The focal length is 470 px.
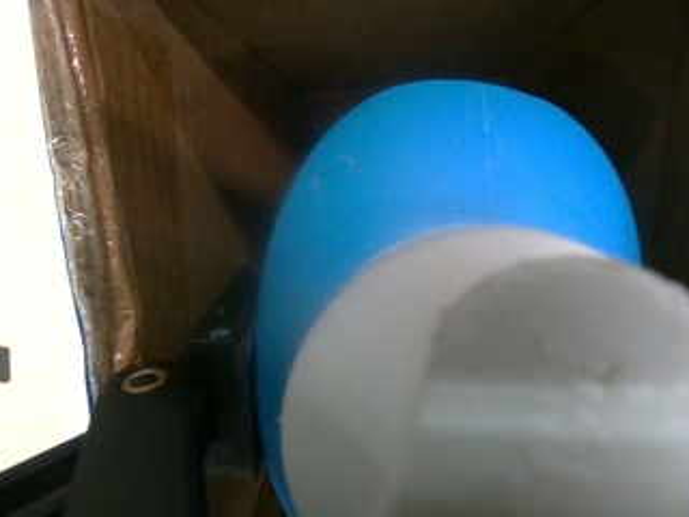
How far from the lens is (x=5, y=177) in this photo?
0.868ft

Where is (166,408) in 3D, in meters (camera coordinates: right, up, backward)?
(-0.026, -0.022, -0.069)

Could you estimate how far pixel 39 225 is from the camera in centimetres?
26.7

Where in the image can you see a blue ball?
[453, 205]

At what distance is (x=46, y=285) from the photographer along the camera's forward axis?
0.273 meters

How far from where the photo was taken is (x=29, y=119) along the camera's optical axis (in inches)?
10.11

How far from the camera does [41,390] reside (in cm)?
28.5

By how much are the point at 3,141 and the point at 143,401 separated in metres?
0.260

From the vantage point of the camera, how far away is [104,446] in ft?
0.207

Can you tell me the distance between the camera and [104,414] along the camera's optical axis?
2.67 inches

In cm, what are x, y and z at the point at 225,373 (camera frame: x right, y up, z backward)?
(-2.0, -1.9, -7.8)

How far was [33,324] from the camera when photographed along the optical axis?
278 mm
